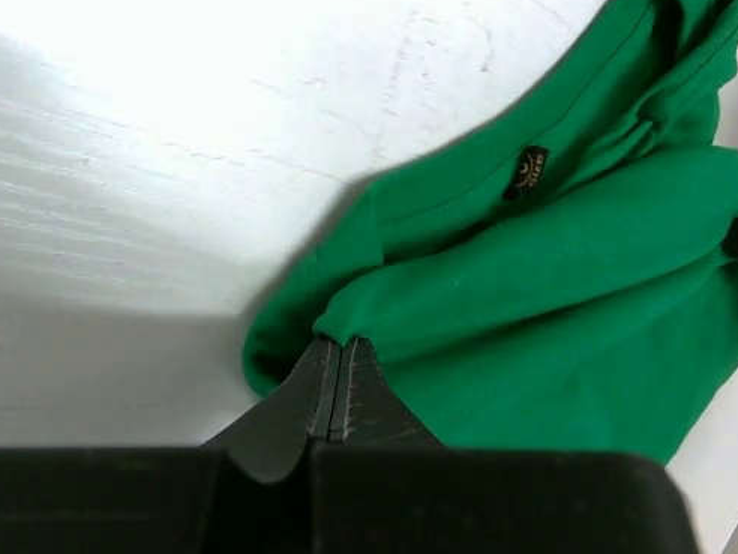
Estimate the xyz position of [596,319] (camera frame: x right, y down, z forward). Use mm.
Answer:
(81, 15, 210)

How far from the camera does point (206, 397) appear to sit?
156 mm

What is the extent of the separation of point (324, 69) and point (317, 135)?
0.62 inches

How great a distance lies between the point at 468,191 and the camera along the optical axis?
0.180 metres

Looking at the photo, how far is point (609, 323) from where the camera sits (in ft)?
0.703

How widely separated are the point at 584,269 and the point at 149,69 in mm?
145

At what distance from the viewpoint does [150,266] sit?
0.132 metres

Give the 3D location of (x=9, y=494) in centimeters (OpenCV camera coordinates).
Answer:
(-2.0, 1.2, 3.3)

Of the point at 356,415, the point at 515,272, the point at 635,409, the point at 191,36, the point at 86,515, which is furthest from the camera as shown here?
the point at 635,409

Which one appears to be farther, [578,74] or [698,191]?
[698,191]

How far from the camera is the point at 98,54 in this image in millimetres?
110

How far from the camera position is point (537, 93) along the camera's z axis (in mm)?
188

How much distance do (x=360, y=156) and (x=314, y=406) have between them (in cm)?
8.0

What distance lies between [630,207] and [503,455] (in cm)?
19.0

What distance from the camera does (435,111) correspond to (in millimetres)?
166

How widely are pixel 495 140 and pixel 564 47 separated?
0.040 m

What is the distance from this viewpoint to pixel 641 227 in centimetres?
20.5

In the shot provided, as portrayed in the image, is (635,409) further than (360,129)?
Yes

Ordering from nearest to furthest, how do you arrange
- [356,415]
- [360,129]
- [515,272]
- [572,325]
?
[356,415] < [360,129] < [515,272] < [572,325]

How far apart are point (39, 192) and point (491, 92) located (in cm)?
12.5

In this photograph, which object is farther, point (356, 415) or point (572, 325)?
point (572, 325)

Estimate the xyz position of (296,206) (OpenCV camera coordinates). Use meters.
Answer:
(-0.018, -0.018, 0.150)

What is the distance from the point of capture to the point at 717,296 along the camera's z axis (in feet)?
0.930
